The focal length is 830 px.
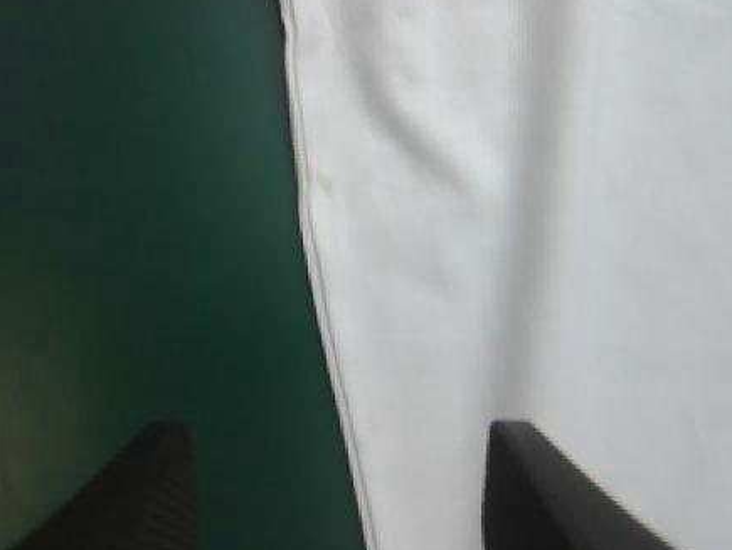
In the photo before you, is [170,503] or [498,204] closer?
[170,503]

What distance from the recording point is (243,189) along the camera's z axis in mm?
244

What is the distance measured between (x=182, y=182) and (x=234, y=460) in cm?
8.3

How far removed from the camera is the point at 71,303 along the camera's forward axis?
9.45 inches

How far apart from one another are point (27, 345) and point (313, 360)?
83 mm

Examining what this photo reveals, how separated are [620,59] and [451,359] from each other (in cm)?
10.1

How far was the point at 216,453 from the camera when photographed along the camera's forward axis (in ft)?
0.797

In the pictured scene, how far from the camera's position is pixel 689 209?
0.247 meters

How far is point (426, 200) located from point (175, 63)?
0.279 feet

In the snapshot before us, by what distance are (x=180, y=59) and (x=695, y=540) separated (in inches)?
8.17

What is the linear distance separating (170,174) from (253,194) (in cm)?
2.5

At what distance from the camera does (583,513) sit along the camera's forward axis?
3.58 inches

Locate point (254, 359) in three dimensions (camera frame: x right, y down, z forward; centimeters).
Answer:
(-3.3, 2.5, 24.3)

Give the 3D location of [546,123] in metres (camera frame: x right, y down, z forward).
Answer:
(0.052, -0.044, 0.241)

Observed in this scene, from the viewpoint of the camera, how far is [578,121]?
0.243 metres

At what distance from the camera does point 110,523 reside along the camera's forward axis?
8.7cm

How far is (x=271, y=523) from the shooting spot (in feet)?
0.802

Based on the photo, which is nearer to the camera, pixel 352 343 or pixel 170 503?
pixel 170 503

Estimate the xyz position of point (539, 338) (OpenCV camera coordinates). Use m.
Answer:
(0.049, 0.018, 0.237)

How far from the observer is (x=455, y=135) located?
0.763 feet
